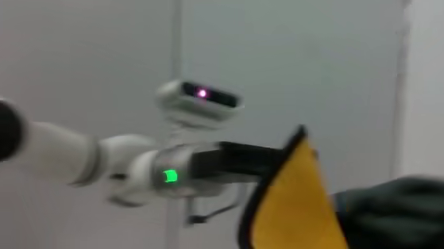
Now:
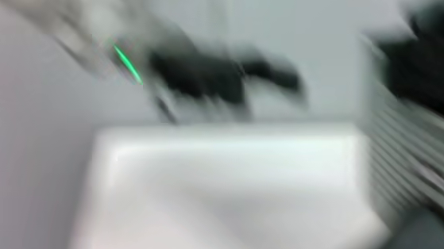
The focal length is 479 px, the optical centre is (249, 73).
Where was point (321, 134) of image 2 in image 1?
out of view
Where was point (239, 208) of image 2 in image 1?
out of view
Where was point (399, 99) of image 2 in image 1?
out of view
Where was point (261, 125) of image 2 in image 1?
out of view
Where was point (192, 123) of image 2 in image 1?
out of view
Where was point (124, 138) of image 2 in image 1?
out of view
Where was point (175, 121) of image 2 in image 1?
out of view
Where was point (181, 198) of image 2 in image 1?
out of view
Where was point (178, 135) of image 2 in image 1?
out of view
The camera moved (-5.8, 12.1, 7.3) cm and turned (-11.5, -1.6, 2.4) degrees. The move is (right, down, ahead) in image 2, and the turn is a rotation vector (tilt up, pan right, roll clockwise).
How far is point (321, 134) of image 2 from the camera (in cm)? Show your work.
Same point in image 1: out of view, so can't triangulate
Depth by eye ≈ 79.4 cm
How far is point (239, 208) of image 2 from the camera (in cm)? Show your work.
Same point in image 1: out of view, so can't triangulate
Depth by eye ≈ 63.7 cm
